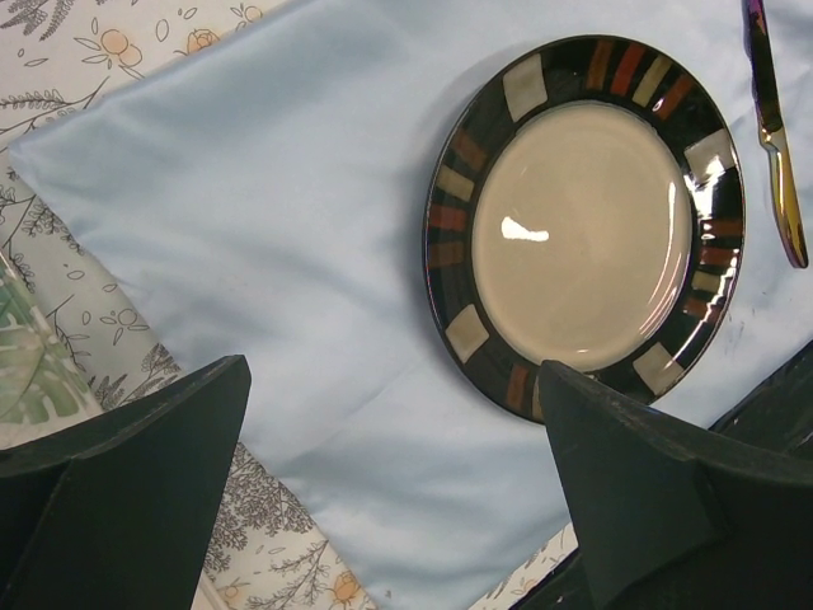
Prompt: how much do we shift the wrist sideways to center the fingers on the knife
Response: 0.264 meters to the right

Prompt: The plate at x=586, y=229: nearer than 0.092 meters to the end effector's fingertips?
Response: Nope

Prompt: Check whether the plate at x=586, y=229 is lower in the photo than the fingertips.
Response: Nope

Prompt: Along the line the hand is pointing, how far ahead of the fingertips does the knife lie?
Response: 0.240 meters

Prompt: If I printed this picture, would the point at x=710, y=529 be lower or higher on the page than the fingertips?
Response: Lower

